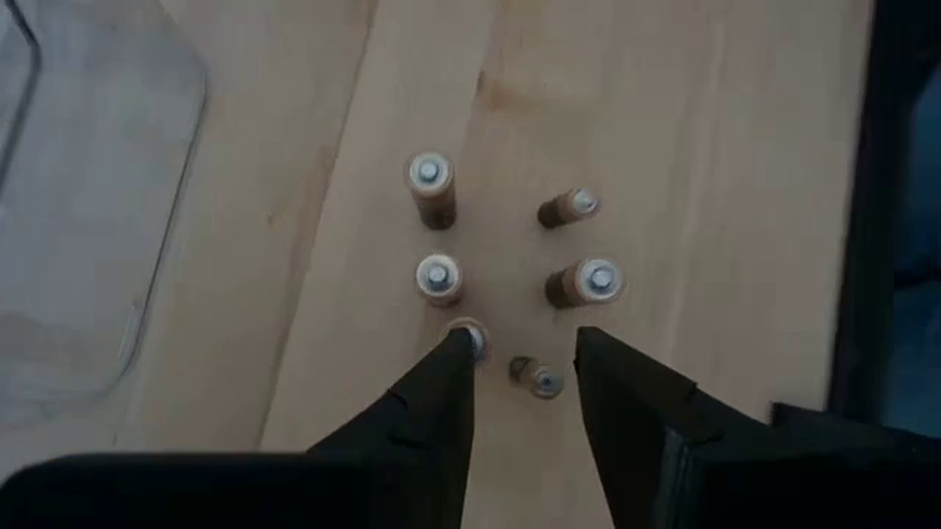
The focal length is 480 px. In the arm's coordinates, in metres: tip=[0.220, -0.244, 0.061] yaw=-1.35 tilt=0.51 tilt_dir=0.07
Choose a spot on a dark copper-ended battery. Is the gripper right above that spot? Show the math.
Dark copper-ended battery: at (430, 175)
Spot straight below the gripper: (487, 348)
Gap right in the image: about -0.021 m
Gap up in the image: about 0.047 m
Image right, in the arm's axes = (cos(yaw), sin(yaw)) = (cos(-1.35), sin(-1.35)) = (0.219, -0.976)
Image up, in the arm's axes = (-sin(yaw), cos(yaw)) = (0.976, 0.219)
Move = gap right * image right + gap up * image up = -0.021 * (0.219, -0.976) + 0.047 * (0.976, 0.219) = (0.041, 0.031) m
New position = tip + move = (0.220, -0.244) + (0.041, 0.031) = (0.261, -0.213) m
Length of the move = sqrt(0.041^2 + 0.031^2) = 0.051 m
Lined up (within 0.02 m)? 0.051 >= 0.02, so no
